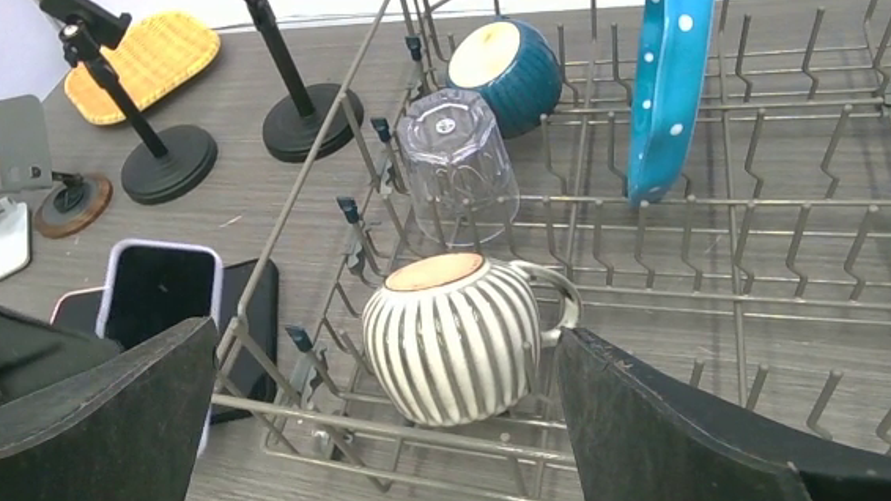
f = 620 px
Input: how wide the striped mug at (449, 323) is?
Output: 3.6 inches
Input: Which is nearer in depth, the white phone at (159, 284) or the striped mug at (449, 323)?
Output: the striped mug
Input: From this vantage point, how far off is the blue bowl at (506, 60)?
Output: 17.8 inches
Input: Please give distance of the blue bowl at (506, 60) from the striped mug at (449, 323).
Output: 9.3 inches
